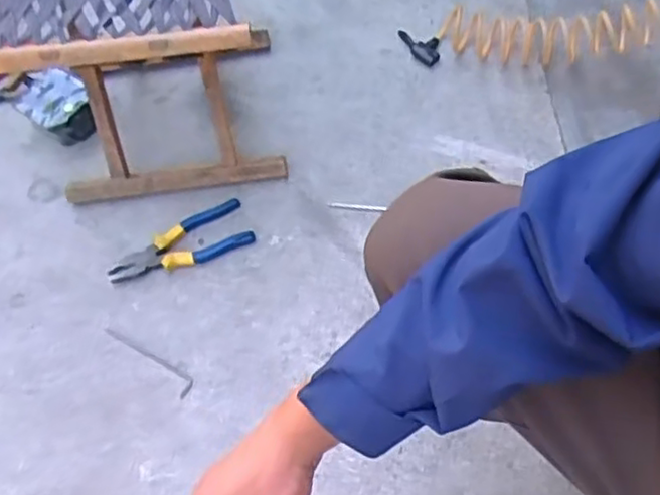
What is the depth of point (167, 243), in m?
0.909
